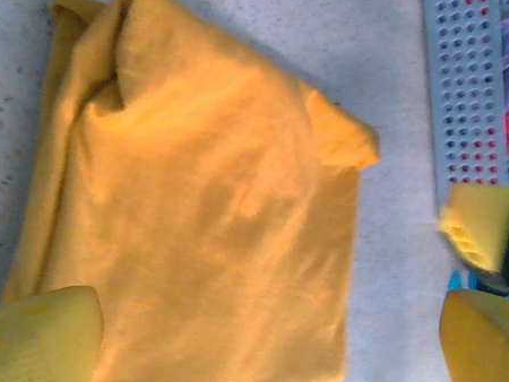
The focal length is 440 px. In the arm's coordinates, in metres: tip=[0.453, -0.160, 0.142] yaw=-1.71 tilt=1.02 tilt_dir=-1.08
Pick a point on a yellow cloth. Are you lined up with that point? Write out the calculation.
Yellow cloth: at (197, 173)
Where the gripper would land if lowered vertically: (46, 257)
Offset right in the picture: about 0.067 m
Offset up in the picture: about 0.030 m
Picture right, in the arm's axes = (cos(yaw), sin(yaw)) = (cos(-1.71), sin(-1.71)) = (-0.139, -0.990)
Picture up, in the arm's axes = (-sin(yaw), cos(yaw)) = (0.990, -0.139)
Move = offset right * picture right + offset up * picture up = 0.067 * (-0.139, -0.990) + 0.030 * (0.990, -0.139) = (0.020, -0.071) m
Target = tip + move = (0.453, -0.160) + (0.020, -0.071) = (0.473, -0.231) m
Distance to move = sqrt(0.020^2 + (-0.071)^2) = 0.074 m
Lined up (within 0.02 m)? 0.074 >= 0.02, so no
